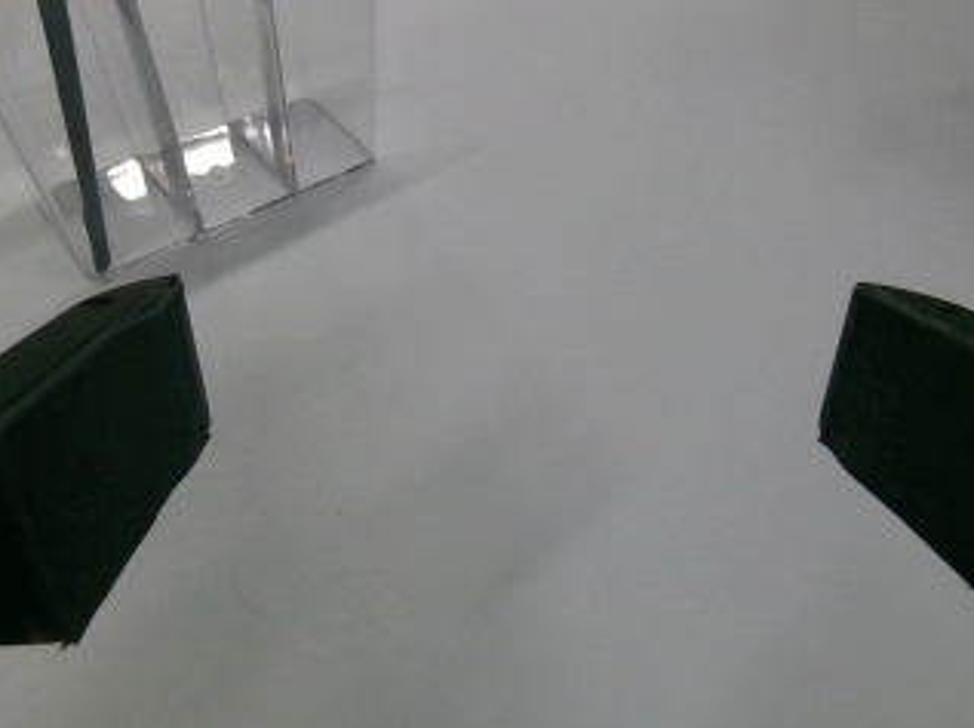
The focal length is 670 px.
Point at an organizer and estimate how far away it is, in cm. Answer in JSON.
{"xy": [185, 109], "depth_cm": 21.4}
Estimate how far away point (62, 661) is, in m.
0.167
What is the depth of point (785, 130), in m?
0.339
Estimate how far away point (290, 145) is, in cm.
25.2
